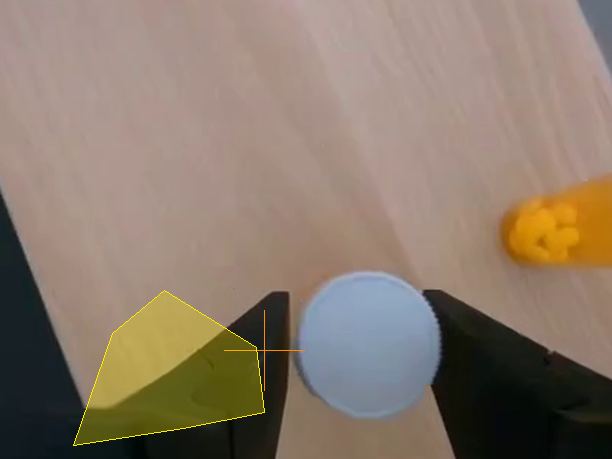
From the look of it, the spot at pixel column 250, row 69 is 6.1 inches from the camera.
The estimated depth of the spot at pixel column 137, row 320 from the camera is 5.9 inches.
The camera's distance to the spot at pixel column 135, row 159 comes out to 6.0 inches.
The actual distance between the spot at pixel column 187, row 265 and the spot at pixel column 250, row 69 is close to 2.6 inches.
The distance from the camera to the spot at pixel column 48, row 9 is 6.0 inches.
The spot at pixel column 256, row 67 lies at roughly 6.1 inches from the camera.
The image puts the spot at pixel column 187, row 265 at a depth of 5.9 inches.
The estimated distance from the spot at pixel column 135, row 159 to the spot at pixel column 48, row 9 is 2.2 inches.
